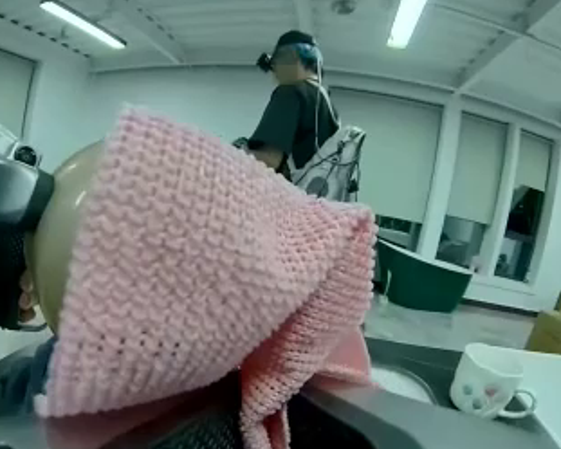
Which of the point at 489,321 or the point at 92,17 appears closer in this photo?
the point at 92,17

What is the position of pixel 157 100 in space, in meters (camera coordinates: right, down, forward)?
(-1.721, -1.778, 3.440)

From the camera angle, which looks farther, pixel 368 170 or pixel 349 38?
pixel 368 170

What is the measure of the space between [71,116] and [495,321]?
6.46 m

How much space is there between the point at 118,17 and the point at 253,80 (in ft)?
5.77

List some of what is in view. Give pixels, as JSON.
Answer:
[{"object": "bowl", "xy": [62, 251]}, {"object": "cloth", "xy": [201, 269]}]

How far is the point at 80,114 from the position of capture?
339.8 cm

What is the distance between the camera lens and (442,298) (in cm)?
278.0

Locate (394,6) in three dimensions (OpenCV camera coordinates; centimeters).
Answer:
(99.3, -187.5, 188.8)

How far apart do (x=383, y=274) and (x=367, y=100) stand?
85.24 inches

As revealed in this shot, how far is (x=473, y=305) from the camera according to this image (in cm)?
323.0

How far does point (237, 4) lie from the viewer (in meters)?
2.22

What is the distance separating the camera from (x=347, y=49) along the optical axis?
9.247 ft

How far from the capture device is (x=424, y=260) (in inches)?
106.29

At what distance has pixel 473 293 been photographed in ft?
10.54

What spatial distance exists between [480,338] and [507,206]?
1.76m

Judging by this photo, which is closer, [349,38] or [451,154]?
[349,38]

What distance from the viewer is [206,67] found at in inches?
130.07
